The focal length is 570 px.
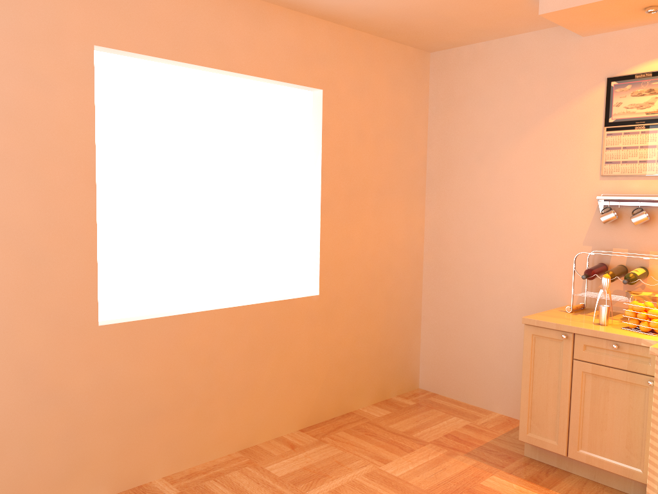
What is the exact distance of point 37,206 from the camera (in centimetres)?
260

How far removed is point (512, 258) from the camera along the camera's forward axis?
13.3 feet

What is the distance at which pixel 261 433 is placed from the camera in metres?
3.60

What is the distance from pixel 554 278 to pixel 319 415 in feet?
6.06

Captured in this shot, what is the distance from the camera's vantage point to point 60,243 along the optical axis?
268 cm

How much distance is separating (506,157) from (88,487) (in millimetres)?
3296

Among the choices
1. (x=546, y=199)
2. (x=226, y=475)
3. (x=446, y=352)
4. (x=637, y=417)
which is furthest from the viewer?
(x=446, y=352)

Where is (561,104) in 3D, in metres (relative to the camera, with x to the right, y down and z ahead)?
(1.53, -0.93, 3.74)

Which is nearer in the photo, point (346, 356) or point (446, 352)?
point (346, 356)

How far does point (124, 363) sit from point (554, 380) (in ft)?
7.76

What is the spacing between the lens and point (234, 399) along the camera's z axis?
344 centimetres

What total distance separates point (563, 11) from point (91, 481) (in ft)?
11.6

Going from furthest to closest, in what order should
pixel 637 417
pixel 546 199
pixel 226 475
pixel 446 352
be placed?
pixel 446 352
pixel 546 199
pixel 226 475
pixel 637 417

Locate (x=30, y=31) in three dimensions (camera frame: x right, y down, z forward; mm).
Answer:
(-1322, -952, 2524)

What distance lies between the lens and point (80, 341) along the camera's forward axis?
278 centimetres

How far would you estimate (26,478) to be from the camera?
2655 millimetres

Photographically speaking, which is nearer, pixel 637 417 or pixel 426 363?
pixel 637 417

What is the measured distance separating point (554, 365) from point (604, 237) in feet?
3.03

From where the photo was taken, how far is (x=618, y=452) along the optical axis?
9.88 feet

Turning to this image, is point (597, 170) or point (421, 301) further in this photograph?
point (421, 301)

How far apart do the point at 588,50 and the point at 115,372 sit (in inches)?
133

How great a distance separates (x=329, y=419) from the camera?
13.2 ft

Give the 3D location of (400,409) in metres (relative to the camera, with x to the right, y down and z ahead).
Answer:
(0.53, 1.20, 4.23)
